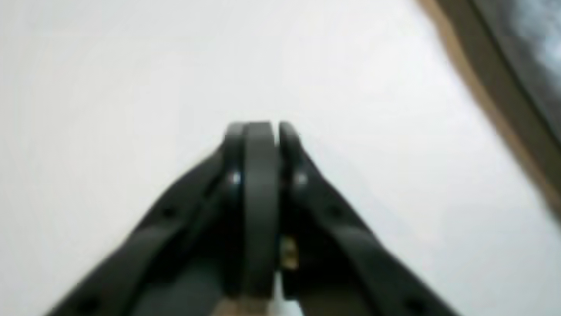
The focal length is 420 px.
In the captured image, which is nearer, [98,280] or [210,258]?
[98,280]

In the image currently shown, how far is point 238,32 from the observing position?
0.387 feet

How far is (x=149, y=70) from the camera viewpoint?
4.70 inches

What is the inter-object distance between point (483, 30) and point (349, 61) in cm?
3.5

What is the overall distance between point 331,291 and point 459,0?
0.084 metres

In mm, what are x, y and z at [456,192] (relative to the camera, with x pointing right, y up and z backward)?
(46, -9, -112)

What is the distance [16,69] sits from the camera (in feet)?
0.402

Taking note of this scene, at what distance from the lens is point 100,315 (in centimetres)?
5.8

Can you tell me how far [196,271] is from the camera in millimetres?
85

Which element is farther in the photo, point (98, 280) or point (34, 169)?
point (34, 169)

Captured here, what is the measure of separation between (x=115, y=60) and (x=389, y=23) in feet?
0.255

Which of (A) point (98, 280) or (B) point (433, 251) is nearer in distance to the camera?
(A) point (98, 280)

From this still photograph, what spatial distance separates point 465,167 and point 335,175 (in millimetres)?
33

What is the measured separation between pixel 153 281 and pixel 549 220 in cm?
9.9

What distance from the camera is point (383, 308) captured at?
6.1 cm

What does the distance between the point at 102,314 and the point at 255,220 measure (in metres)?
0.041

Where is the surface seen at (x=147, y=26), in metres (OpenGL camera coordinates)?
(-0.039, 0.038, -0.120)

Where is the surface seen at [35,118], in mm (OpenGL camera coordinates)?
(-74, 12, -122)

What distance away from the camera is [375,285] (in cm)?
6.6

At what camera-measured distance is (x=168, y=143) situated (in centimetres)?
11.8

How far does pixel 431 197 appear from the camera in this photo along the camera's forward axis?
112 mm
